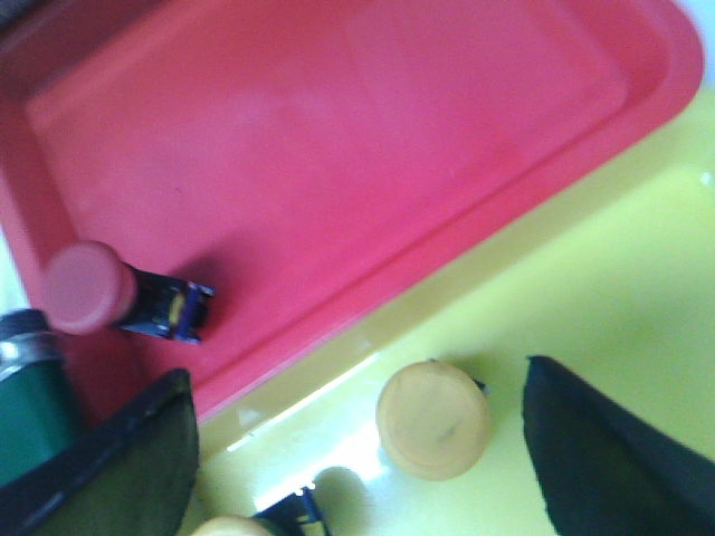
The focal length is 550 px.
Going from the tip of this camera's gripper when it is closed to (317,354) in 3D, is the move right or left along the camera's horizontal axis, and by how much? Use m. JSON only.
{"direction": "left", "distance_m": 0.021}

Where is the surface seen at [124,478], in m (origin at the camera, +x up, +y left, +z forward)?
(-0.033, 0.035, 0.082)

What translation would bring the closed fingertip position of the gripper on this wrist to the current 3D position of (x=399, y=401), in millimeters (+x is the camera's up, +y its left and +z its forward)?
(-17, -12, 68)

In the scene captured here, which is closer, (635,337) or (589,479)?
(589,479)

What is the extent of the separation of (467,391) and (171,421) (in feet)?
0.36

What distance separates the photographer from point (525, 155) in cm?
26.8

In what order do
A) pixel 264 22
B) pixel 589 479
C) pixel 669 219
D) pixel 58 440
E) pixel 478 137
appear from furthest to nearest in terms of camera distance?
pixel 264 22 > pixel 478 137 > pixel 669 219 > pixel 58 440 > pixel 589 479

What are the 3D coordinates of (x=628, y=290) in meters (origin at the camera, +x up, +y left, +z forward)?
(-0.015, -0.119, 0.245)

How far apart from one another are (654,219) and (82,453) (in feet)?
0.81

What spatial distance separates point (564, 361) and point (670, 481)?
0.18 meters

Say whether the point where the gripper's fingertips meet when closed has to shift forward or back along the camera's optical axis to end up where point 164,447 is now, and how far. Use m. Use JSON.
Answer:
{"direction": "back", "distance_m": 0.021}

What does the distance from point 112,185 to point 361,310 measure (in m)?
0.18

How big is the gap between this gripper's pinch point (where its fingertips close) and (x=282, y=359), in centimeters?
13.1

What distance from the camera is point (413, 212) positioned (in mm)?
277

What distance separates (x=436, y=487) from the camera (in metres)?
0.25

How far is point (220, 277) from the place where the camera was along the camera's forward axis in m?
0.29

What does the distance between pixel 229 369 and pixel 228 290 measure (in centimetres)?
5.1

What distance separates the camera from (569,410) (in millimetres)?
93

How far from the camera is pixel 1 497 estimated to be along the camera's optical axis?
0.232 feet

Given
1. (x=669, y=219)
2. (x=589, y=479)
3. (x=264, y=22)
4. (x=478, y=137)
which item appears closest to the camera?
(x=589, y=479)

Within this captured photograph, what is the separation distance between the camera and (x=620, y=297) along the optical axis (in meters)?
0.24

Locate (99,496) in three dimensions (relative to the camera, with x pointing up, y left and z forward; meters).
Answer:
(-0.033, 0.035, 0.075)

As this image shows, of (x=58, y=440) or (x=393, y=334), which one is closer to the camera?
(x=58, y=440)

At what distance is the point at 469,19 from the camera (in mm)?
293

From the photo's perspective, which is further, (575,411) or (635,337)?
(635,337)

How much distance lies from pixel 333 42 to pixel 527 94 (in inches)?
4.42

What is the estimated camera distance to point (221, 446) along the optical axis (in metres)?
0.27
